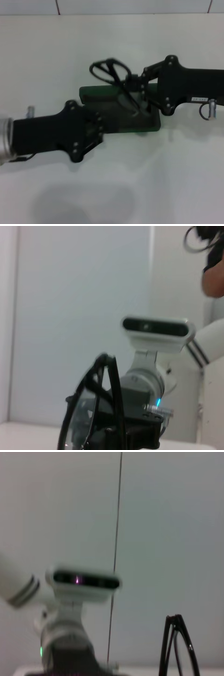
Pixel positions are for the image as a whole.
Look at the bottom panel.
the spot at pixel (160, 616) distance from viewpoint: 76.9 cm
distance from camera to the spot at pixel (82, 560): 72.4 cm
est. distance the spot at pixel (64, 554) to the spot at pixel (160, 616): 30.7 cm
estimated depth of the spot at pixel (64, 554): 71.6 cm
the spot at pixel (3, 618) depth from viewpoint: 71.1 cm
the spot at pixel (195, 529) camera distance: 75.3 cm
